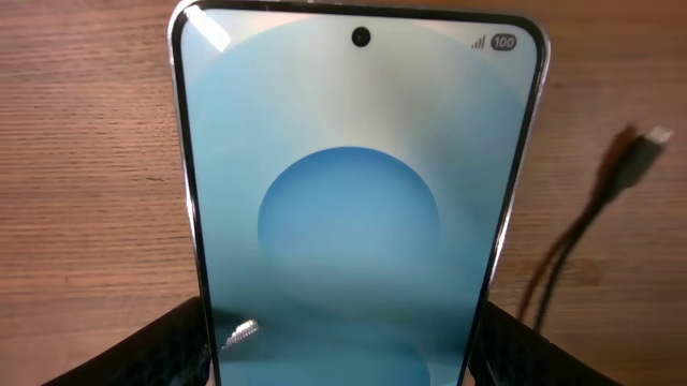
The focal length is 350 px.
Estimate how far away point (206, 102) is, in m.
0.068
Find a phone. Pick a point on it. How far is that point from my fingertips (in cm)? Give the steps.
Where the fingertips would meet: pixel (340, 316), depth ≈ 9.5 cm
Phone: pixel (356, 107), depth ≈ 6.8 cm
Ahead = object depth − fingertip depth = 6.8 − 9.5 = -2.7 cm
Right of the fingertips ≈ 0.3 cm
Down from the fingertips ≈ -5.0 cm
Total distance = √(ahead² + right² + down²) = √((-2.7)² + 0.3² + (-5.0)²) = 5.7 cm
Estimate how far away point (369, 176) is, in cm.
7.3
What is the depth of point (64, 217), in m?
0.163
